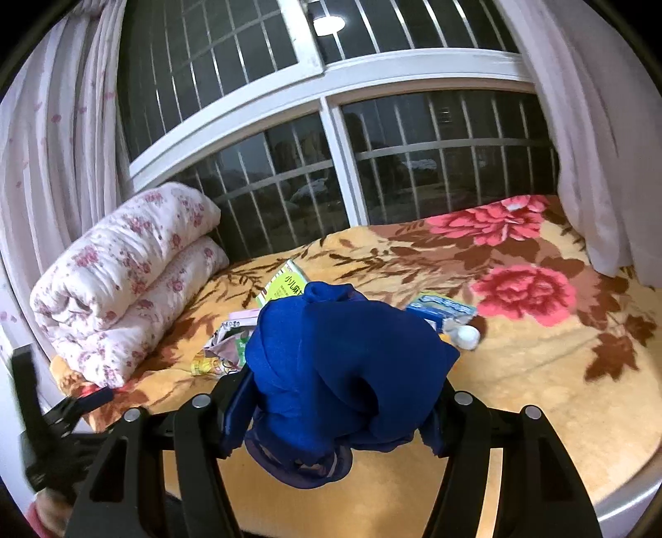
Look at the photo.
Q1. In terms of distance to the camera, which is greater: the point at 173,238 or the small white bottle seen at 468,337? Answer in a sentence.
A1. Between the point at 173,238 and the small white bottle seen at 468,337, the more distant from the lens is the point at 173,238.

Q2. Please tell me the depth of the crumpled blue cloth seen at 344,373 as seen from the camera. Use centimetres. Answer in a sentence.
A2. Looking through the camera, the crumpled blue cloth seen at 344,373 is about 7.0 cm away.

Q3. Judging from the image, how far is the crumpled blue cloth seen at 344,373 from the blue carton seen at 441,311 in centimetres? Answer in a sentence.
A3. The direct distance between the crumpled blue cloth seen at 344,373 and the blue carton seen at 441,311 works out to 26.3 cm.

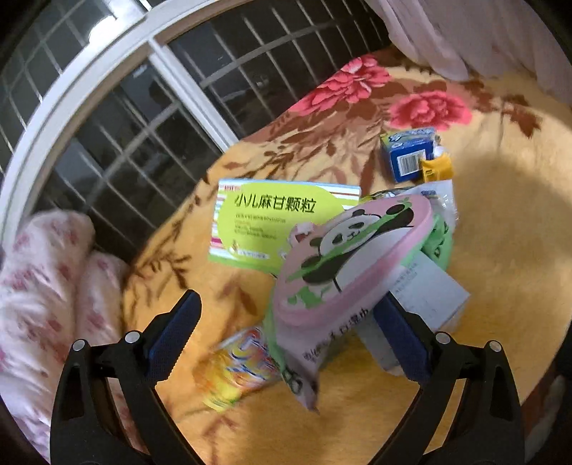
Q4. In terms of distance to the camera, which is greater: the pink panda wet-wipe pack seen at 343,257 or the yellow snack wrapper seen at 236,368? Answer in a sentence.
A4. Between the pink panda wet-wipe pack seen at 343,257 and the yellow snack wrapper seen at 236,368, the more distant from the lens is the yellow snack wrapper.

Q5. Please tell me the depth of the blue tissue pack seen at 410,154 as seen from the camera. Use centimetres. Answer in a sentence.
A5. Looking through the camera, the blue tissue pack seen at 410,154 is about 21.8 cm away.

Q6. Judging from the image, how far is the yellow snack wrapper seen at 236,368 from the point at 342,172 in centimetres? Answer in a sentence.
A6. The direct distance between the yellow snack wrapper seen at 236,368 and the point at 342,172 works out to 28.6 cm.

